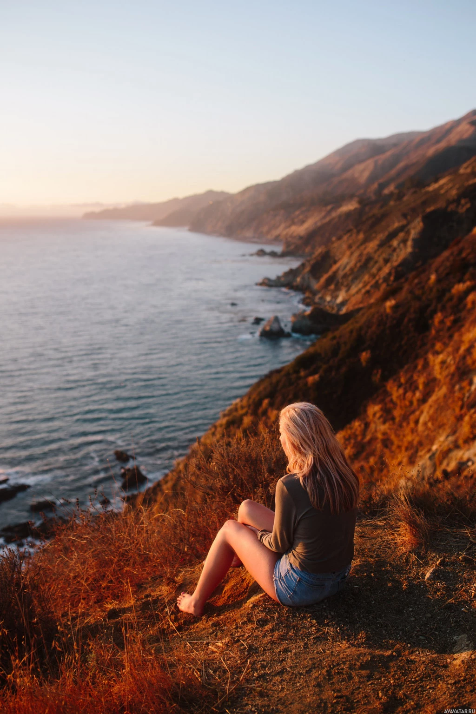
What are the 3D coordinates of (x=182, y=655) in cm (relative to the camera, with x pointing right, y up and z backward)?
(-35, -192, -290)

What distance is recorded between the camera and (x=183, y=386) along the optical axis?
2903cm

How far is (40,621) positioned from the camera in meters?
3.65

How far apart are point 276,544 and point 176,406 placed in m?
23.2

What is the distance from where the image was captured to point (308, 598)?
327 centimetres

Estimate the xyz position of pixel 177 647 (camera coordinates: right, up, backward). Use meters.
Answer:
(-0.44, -2.09, -3.25)

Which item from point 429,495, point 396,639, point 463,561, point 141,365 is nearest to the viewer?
point 396,639

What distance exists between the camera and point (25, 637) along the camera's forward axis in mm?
3355

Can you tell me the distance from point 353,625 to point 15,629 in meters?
2.62

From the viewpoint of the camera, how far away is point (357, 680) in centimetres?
267

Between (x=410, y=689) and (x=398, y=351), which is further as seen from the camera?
(x=398, y=351)

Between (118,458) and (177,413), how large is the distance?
5.36 metres

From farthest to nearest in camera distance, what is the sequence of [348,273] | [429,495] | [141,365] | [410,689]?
[348,273] → [141,365] → [429,495] → [410,689]

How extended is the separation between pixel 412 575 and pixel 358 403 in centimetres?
1278

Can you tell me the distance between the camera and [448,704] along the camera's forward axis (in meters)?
2.42

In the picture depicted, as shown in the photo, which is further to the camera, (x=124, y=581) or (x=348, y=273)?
(x=348, y=273)

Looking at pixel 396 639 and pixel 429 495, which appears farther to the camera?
pixel 429 495

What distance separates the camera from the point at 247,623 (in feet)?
10.9

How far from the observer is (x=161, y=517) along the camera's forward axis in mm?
5758

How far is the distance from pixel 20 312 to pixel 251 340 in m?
27.6

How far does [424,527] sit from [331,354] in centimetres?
1524

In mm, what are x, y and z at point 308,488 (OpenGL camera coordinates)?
(465, -870, -2977)

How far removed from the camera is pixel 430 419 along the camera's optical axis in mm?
12414
